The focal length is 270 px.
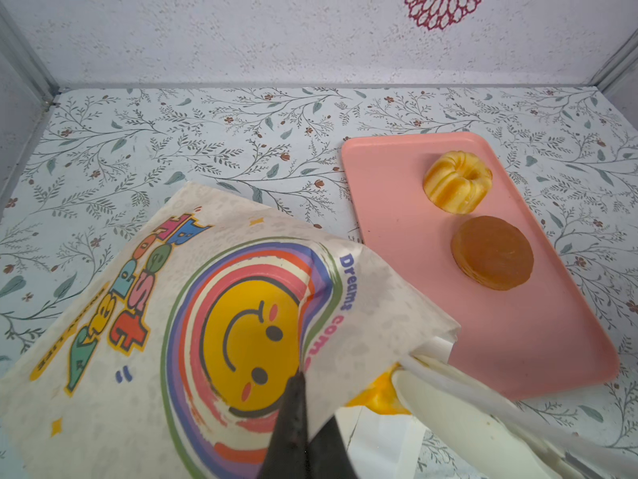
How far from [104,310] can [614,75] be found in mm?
1010

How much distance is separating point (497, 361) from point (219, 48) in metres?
0.63

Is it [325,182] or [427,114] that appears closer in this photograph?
[325,182]

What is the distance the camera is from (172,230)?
195 millimetres

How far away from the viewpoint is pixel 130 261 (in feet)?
0.63

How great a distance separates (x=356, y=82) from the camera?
57.5 centimetres

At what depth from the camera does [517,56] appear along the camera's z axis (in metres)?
0.60

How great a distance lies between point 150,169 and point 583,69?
94.0 cm

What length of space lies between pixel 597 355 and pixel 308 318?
432 mm

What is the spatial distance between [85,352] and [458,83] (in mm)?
754

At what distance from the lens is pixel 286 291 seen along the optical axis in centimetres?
12.0

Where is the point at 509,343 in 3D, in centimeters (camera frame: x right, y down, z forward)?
(23.1, 11.8, 34.1)

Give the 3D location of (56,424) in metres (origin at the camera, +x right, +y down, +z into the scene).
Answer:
(-0.154, 0.102, 0.150)

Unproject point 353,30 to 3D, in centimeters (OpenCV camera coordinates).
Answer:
(6.2, -36.6, 50.5)

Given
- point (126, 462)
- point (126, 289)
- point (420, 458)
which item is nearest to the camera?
point (126, 462)

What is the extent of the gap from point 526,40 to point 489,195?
1.218 ft

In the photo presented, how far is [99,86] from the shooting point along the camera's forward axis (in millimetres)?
489

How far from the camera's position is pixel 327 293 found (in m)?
0.11

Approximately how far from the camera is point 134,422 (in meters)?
0.12

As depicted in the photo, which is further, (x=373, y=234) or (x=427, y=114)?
(x=427, y=114)

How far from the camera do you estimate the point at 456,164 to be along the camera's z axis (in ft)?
1.36

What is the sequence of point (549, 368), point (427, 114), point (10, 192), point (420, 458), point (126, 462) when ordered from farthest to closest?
point (427, 114) → point (10, 192) → point (549, 368) → point (420, 458) → point (126, 462)

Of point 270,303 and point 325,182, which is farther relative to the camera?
point 325,182
